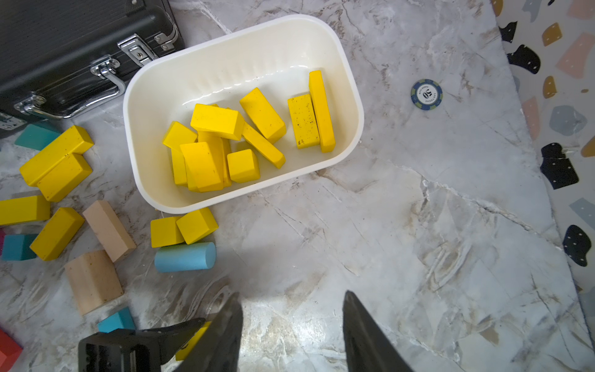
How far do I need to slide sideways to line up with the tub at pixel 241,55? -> Left by 0.064m.
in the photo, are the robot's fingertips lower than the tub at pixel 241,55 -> Yes.
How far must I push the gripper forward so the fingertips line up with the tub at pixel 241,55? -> 0.228m.
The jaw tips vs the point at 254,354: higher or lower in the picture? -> Higher.
